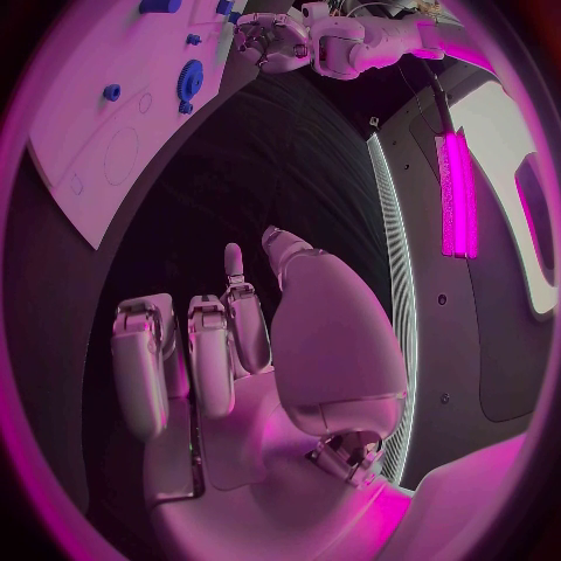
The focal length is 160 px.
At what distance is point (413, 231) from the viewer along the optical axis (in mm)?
1497

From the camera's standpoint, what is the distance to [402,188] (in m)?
1.694

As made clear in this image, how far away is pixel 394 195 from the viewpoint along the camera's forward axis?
1.810 meters

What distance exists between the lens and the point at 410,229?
1.532 meters

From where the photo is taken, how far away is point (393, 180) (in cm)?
188.3

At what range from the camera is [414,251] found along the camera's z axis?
57.52 inches
